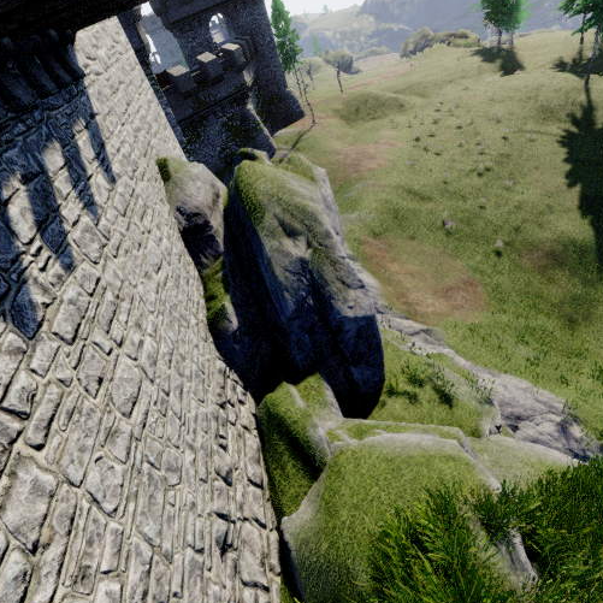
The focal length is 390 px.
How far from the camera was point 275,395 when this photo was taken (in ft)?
30.9

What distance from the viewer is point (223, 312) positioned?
9.96m

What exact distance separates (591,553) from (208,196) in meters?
11.5

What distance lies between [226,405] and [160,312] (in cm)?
288

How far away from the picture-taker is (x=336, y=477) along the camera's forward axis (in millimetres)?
7662

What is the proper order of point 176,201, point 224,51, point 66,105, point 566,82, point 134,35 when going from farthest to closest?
point 566,82, point 224,51, point 134,35, point 176,201, point 66,105

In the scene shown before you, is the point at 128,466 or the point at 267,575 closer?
the point at 128,466

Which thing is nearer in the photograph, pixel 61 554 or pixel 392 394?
pixel 61 554

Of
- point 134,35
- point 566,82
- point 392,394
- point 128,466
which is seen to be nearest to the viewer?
point 128,466

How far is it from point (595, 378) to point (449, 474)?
55.3 ft

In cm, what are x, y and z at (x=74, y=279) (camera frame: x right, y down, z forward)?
(-288, -27, 479)

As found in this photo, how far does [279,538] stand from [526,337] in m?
18.2

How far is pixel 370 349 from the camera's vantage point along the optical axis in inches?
461

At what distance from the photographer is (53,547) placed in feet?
10.3

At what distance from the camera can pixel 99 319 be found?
198 inches

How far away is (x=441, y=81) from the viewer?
4719 cm

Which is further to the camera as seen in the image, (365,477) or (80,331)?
(365,477)

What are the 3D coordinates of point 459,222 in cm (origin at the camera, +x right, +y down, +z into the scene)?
(1102, -556, 2740)

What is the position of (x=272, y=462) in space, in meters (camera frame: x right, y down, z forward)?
(-0.65, 3.56, 8.48)

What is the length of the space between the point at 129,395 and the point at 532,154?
122 feet

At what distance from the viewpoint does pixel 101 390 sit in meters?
4.53

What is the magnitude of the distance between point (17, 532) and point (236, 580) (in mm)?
4360

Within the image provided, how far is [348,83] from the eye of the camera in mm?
65914
